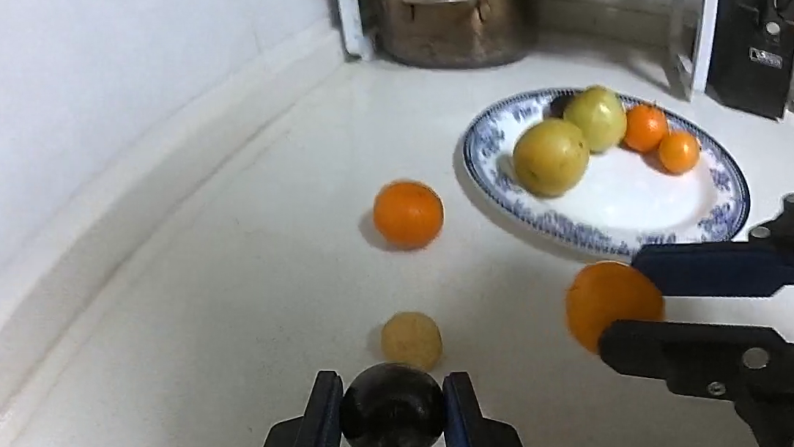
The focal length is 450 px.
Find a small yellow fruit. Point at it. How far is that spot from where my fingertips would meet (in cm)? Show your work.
Where the fingertips would meet: pixel (392, 386), depth ~ 13.1 cm
Small yellow fruit: pixel (411, 340), depth ~ 18.8 cm
Forward = object depth - fingertip depth = 18.8 - 13.1 = 5.7 cm
Right of the fingertips ~ 0.8 cm
Down from the fingertips ~ -0.5 cm
Distance = sqrt(forward**2 + right**2 + down**2) = sqrt(5.7**2 + 0.8**2 + (-0.5)**2) = 5.8 cm
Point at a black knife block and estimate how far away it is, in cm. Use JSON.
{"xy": [753, 61], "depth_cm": 31.6}
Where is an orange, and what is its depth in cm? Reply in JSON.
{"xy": [606, 293], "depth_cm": 12.2}
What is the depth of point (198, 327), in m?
0.235
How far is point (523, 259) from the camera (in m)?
0.244
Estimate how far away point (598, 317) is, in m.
0.122
